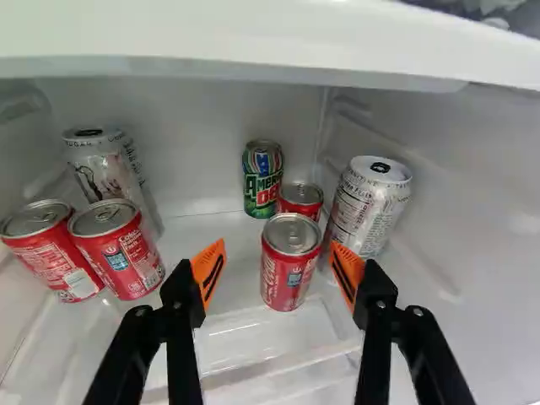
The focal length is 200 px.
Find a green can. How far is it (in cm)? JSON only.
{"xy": [263, 155], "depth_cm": 28.8}
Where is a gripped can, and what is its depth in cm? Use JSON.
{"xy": [291, 238], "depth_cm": 18.1}
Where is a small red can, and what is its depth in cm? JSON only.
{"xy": [107, 234], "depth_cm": 17.2}
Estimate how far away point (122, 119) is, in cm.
26.7
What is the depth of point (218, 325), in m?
0.244
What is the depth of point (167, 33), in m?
0.043
